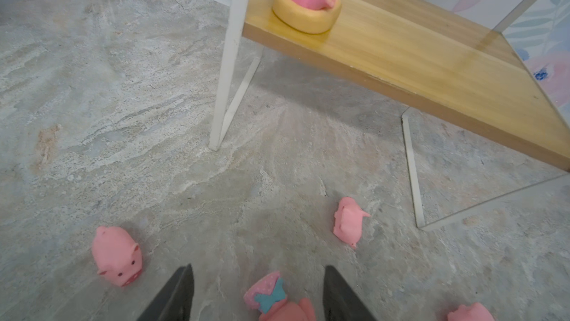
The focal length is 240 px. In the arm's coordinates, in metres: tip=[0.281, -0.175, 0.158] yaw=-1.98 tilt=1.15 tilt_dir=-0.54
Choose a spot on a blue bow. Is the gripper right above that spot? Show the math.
Blue bow: at (268, 298)
Spot straight below the gripper: (213, 309)
Error right in the image ≈ 0.041 m
Error up in the image ≈ 0.006 m
Image right, in the arm's axes = (cos(yaw), sin(yaw)) = (cos(-1.98), sin(-1.98)) = (-0.398, -0.917)
Image up, in the arm's axes = (-sin(yaw), cos(yaw)) = (0.917, -0.398)
Move = error right × image right + error up × image up = 0.041 × (-0.398, -0.917) + 0.006 × (0.917, -0.398) = (-0.011, -0.040) m
New position = tip + move = (0.281, -0.175) + (-0.011, -0.040) = (0.270, -0.215) m
Length of the move = √((-0.011)² + (-0.040)²) = 0.041 m
Lined up (within 0.02 m)? 0.041 ≥ 0.02, so no
